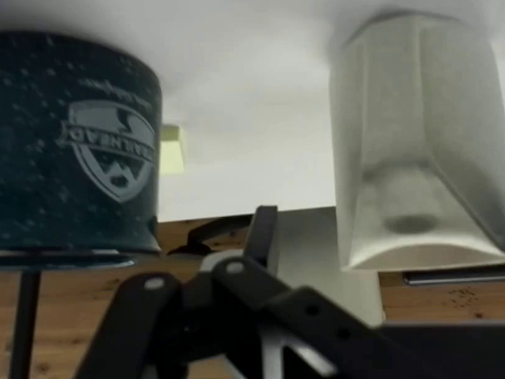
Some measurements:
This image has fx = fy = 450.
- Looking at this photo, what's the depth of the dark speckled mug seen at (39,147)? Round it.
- It's about 17 cm away.
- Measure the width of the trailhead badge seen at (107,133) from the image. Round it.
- I'd put it at 4 cm.
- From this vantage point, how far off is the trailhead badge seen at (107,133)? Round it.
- Roughly 19 cm.
